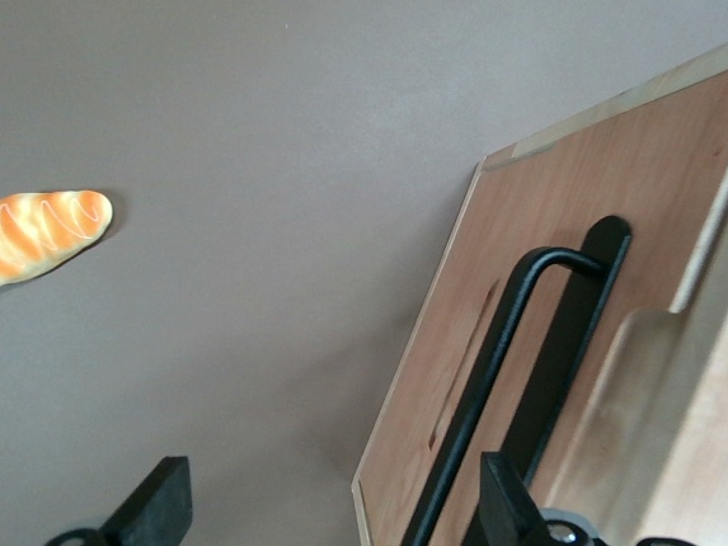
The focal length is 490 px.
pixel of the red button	red button not visible
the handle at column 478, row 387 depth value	0.182m
